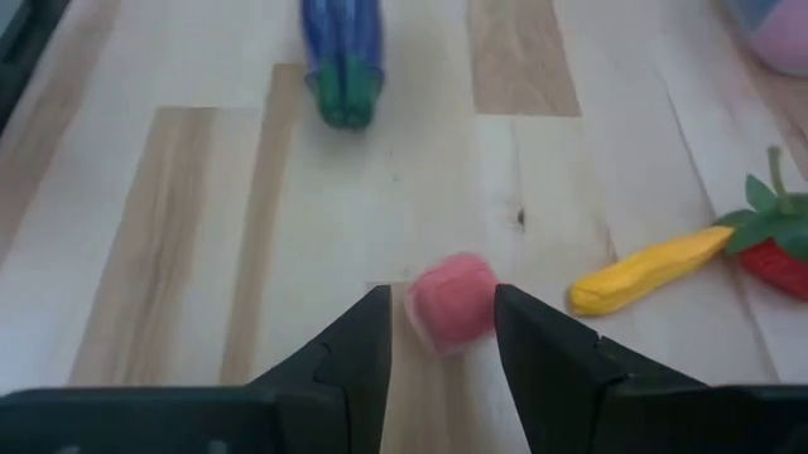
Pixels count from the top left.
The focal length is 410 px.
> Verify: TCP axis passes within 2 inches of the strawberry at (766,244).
No
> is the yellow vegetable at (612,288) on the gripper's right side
Yes
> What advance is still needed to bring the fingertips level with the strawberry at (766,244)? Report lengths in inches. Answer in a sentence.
Along the tool axis, the strawberry at (766,244) sits beyond the tool tip by 1.0 inches.
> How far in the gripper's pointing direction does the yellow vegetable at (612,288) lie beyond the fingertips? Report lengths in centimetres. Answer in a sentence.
The forward offset of the yellow vegetable at (612,288) from the gripper's fingertips along the tool axis is 2.0 centimetres.
